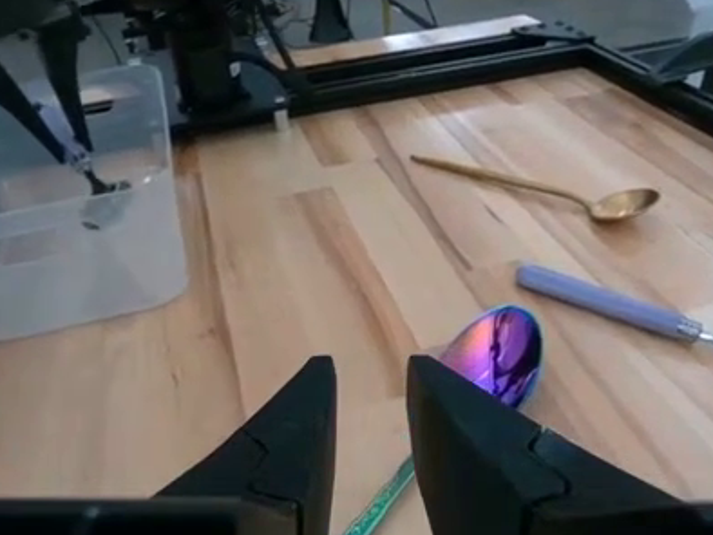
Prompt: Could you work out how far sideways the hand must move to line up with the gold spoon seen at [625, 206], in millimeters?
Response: Approximately 184 mm to the right.

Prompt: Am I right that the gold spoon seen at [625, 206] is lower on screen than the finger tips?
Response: No.

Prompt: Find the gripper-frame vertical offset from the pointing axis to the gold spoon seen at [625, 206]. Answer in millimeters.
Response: You'd move 35 mm down.

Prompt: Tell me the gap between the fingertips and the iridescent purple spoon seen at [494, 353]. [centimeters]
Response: Something like 16.4 cm.

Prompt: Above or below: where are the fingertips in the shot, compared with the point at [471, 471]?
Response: In the shot, the fingertips are above the point at [471, 471].

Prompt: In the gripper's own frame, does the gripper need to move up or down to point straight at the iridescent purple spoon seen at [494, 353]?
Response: It's down.

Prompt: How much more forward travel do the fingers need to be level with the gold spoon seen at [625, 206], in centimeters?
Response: Around 27.5 cm forward.

